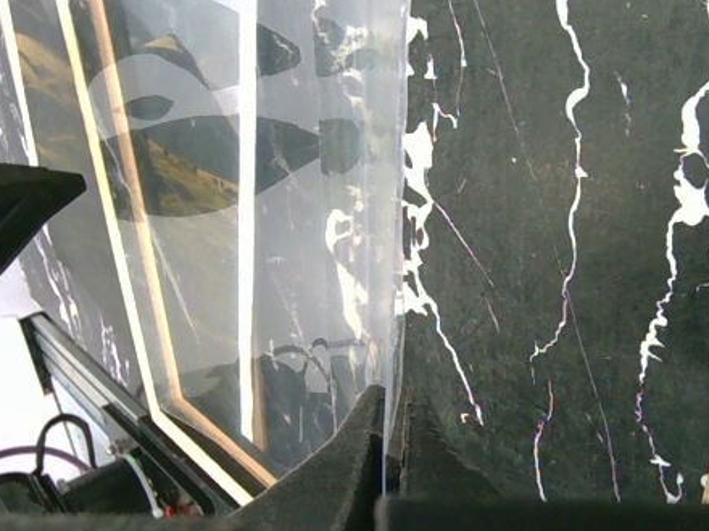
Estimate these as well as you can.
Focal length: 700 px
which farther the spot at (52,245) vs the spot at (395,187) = The spot at (52,245)
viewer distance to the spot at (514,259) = 190 millimeters
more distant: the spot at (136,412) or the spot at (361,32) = The spot at (136,412)
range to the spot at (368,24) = 210 millimeters
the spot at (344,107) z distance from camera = 231 millimeters
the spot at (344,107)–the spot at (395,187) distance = 32 millimeters
